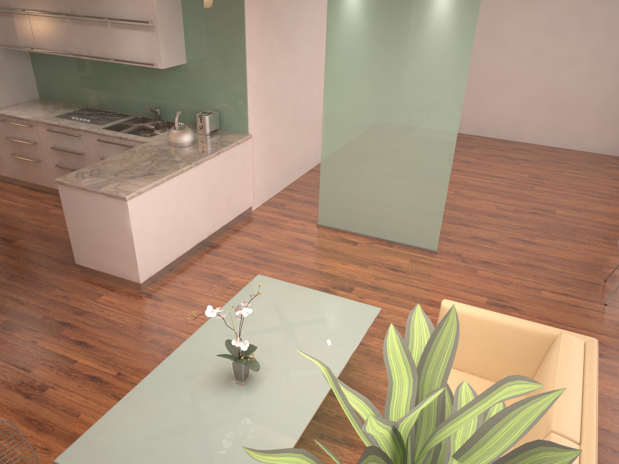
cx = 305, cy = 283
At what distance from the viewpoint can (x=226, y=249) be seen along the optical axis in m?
5.34

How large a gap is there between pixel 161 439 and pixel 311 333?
3.67ft

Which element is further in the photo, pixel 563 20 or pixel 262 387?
pixel 563 20

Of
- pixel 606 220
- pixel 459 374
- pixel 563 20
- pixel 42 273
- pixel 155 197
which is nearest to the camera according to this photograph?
pixel 459 374

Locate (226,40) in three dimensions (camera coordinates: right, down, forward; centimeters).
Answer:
(-77, -239, 523)

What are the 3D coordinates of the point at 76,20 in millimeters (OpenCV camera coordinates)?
(-2326, -2678, 5419)

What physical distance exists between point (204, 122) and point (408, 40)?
217cm

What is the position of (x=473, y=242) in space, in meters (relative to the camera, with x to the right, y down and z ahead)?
(1.76, -0.43, 5.60)

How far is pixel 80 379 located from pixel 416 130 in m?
3.51

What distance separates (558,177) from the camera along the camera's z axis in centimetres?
734

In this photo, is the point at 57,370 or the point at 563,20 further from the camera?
the point at 563,20

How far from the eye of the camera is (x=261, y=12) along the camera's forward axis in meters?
5.28

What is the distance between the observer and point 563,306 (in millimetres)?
4617

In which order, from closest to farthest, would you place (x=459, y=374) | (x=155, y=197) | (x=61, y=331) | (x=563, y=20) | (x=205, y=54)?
(x=459, y=374) < (x=61, y=331) < (x=155, y=197) < (x=205, y=54) < (x=563, y=20)

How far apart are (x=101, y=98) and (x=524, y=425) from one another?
6513 mm

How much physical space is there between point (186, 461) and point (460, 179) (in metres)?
5.85

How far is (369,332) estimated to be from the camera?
423 centimetres

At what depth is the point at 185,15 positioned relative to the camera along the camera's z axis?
5293mm

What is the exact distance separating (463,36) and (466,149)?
4.13 metres

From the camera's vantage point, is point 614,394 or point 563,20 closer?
point 614,394

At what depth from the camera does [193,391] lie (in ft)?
9.23

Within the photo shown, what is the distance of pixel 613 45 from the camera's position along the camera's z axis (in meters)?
7.59

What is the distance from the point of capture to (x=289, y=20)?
583 centimetres
